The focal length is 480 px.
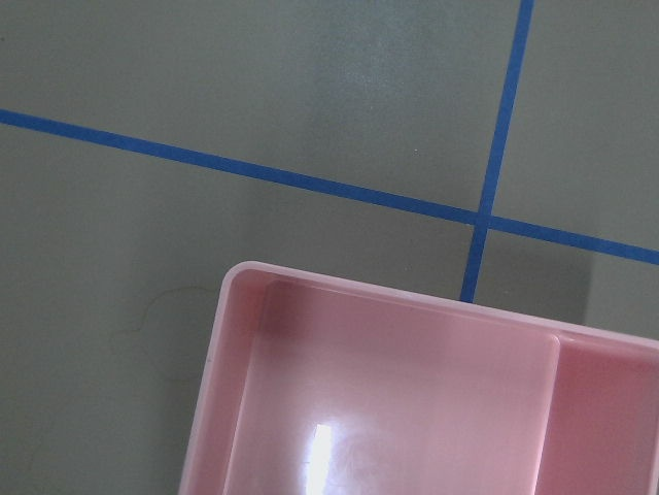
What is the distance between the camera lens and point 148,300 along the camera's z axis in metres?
0.348

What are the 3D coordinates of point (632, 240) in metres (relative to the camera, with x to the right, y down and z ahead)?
(0.225, -0.004, 0.354)

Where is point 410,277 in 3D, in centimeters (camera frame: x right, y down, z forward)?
(5.9, 2.4, 35.1)

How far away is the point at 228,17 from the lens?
0.358 metres

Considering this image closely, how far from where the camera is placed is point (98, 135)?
35.1cm

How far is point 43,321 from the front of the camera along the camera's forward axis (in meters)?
0.346

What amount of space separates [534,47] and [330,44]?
155 mm

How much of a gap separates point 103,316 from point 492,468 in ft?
0.993

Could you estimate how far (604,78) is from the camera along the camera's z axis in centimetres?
35.9

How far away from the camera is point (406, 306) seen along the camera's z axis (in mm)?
347

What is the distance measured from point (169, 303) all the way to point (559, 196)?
29.9 cm

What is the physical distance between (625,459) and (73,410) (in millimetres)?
361

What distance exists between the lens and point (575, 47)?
360mm

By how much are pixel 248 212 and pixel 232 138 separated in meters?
0.057

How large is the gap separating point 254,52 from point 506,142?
0.656 ft

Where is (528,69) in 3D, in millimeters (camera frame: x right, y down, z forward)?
(149, -133, 358)

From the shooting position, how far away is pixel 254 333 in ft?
1.124

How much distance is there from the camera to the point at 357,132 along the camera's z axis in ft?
1.164
